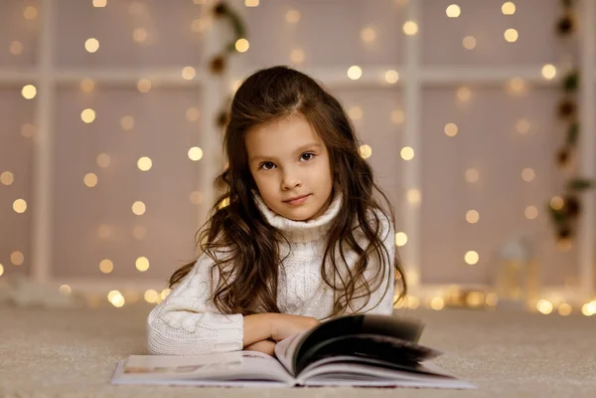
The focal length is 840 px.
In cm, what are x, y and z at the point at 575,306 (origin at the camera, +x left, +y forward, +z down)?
(-113, 343, 44)

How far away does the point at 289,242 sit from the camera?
1635 millimetres

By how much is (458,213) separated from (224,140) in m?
2.04

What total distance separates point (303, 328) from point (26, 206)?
2.54 m

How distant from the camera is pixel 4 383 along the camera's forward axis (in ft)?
3.86

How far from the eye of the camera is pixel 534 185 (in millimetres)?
3543

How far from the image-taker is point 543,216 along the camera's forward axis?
11.6 feet

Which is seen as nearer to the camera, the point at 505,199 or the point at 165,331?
the point at 165,331

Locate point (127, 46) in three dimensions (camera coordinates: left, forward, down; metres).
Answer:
(0.74, 3.66, -0.66)

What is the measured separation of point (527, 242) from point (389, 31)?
1053 millimetres

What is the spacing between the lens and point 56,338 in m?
1.83

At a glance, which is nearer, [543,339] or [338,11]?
[543,339]

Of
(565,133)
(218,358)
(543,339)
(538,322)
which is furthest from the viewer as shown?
(565,133)

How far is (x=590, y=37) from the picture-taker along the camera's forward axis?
3.49 meters

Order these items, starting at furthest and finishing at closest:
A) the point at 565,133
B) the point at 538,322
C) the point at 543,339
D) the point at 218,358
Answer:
the point at 565,133 → the point at 538,322 → the point at 543,339 → the point at 218,358

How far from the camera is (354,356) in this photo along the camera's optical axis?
1.20m

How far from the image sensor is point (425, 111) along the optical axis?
359cm

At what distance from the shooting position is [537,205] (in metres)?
3.54

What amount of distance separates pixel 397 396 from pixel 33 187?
9.50ft

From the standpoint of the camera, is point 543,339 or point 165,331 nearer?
point 165,331

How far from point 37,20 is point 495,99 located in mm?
2009

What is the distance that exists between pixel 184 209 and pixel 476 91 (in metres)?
1.34

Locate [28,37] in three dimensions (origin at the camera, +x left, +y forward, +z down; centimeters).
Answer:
(118, 370, -71)
